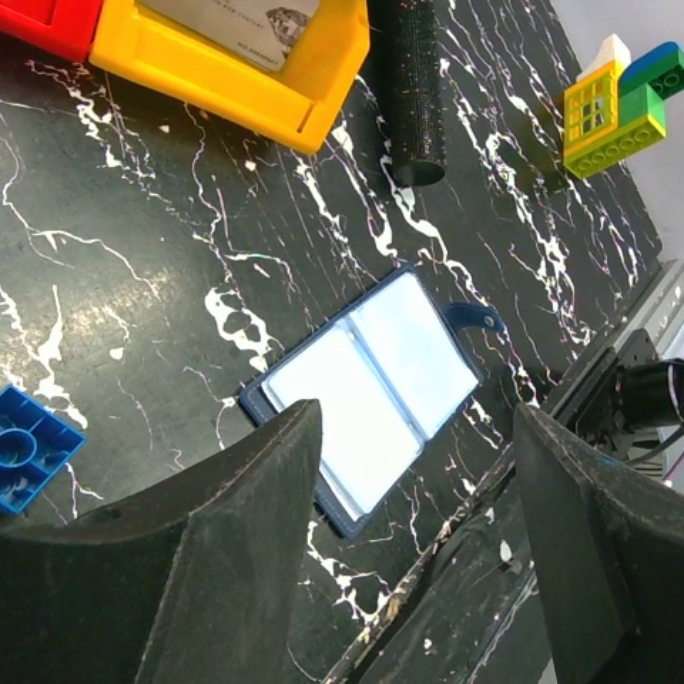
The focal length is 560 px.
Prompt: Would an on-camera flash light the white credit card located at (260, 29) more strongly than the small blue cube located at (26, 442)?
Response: no

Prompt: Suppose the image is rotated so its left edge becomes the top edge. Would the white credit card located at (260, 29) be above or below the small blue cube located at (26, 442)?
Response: below

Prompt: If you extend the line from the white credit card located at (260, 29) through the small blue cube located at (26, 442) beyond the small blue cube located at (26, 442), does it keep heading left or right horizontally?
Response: left

